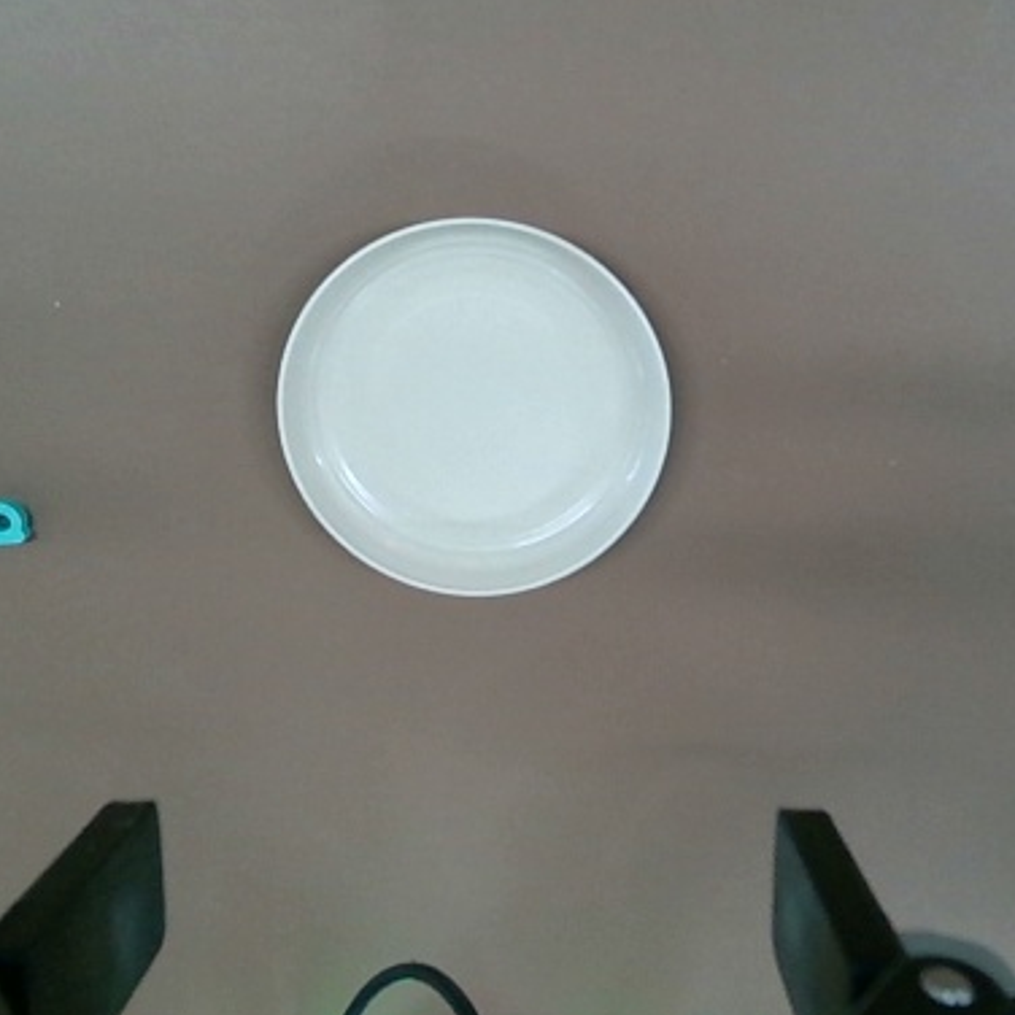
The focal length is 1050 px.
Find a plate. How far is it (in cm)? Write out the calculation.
Pixel: (471, 392)
Opposite edges: (279, 407), (670, 407)
Size in pixels = 670 - 279 = 391 px
Physical size ≈ 19.9 cm
Distance = focal length × physical size / size in pixels = 1050 × 19.9 / 391 = 53.4 cm
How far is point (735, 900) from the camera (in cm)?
64.4
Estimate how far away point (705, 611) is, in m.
0.586
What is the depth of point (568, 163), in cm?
51.5
